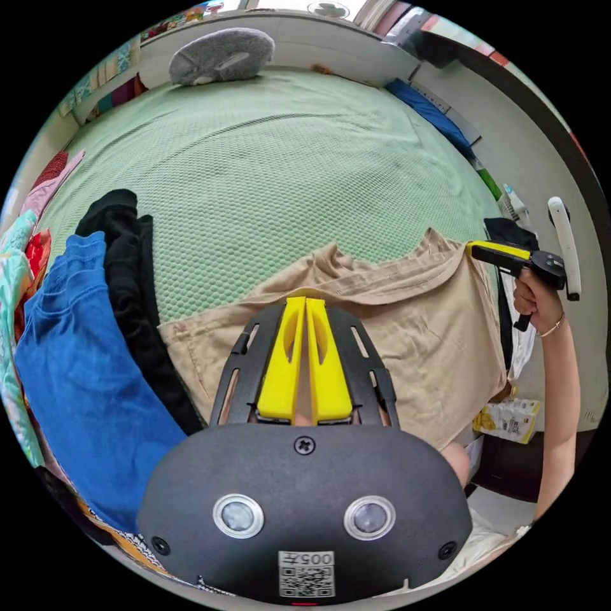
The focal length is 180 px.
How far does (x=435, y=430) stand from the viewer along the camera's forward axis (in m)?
0.218

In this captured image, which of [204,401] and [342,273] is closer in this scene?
[204,401]

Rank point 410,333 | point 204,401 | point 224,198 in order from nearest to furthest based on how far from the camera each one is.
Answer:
point 204,401 < point 224,198 < point 410,333

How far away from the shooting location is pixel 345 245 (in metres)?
0.221

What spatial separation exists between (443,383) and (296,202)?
0.357 m

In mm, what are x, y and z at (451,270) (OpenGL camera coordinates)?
(250, 67, -251)

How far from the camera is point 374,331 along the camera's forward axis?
0.213 m

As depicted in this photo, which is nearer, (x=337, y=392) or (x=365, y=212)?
(x=337, y=392)

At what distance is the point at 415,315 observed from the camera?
0.233 meters

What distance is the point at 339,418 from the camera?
0.062 m

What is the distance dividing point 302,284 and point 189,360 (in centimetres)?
14.5

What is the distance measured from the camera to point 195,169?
0.182m

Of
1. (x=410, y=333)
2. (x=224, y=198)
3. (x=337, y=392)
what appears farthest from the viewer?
(x=410, y=333)

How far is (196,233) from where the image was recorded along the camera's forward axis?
0.571ft

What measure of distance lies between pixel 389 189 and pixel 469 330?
0.304 meters

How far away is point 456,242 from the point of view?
10.31 inches

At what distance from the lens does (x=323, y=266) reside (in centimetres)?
20.2

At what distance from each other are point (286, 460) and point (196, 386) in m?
0.157

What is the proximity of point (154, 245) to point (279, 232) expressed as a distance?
157 mm

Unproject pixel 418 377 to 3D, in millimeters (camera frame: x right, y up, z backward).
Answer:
(162, -101, -224)

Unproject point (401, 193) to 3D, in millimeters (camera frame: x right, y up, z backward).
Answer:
(173, 216, -268)

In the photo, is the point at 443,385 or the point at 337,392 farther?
the point at 443,385

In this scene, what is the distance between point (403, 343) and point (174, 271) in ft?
0.985
